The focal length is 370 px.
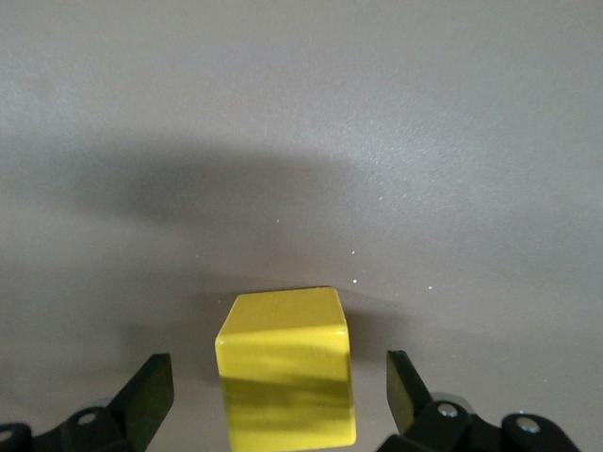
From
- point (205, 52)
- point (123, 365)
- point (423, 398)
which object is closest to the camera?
point (423, 398)

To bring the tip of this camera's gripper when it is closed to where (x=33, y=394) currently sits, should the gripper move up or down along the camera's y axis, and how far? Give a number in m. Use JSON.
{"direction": "down", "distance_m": 0.027}

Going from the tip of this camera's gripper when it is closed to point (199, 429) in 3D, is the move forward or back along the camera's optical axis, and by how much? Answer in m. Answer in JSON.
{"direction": "forward", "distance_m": 0.027}

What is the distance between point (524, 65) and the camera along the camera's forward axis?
16.6cm

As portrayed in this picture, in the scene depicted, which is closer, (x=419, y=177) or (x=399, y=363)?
(x=399, y=363)

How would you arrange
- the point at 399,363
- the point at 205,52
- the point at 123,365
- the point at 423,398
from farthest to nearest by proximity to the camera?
1. the point at 123,365
2. the point at 205,52
3. the point at 399,363
4. the point at 423,398

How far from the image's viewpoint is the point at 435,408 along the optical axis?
0.11 m

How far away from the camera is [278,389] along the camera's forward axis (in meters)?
0.13

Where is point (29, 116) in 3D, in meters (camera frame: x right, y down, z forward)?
(-0.129, -0.052, 0.170)

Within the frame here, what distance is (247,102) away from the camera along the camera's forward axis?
16.9cm

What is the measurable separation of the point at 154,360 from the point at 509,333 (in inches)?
6.61

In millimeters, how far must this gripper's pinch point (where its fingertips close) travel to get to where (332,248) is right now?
57

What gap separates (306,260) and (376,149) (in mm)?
63

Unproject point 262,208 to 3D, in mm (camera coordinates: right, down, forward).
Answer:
(-20, -9, 175)

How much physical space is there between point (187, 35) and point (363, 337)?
6.56 inches

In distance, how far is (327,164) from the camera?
17.2 centimetres

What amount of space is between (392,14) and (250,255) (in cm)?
12.9

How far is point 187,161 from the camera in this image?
0.17 m

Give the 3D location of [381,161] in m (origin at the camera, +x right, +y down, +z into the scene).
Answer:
(0.036, -0.031, 0.172)

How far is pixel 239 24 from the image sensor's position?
0.16 metres

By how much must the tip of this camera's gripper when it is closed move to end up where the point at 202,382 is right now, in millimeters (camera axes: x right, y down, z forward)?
(-42, 21, 24)

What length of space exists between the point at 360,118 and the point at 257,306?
0.10m

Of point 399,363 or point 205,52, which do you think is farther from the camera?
point 205,52

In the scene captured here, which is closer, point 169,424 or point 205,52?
point 205,52

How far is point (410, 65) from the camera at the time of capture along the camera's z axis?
166 millimetres

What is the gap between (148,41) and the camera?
6.52 inches

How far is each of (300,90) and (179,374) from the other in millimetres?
153
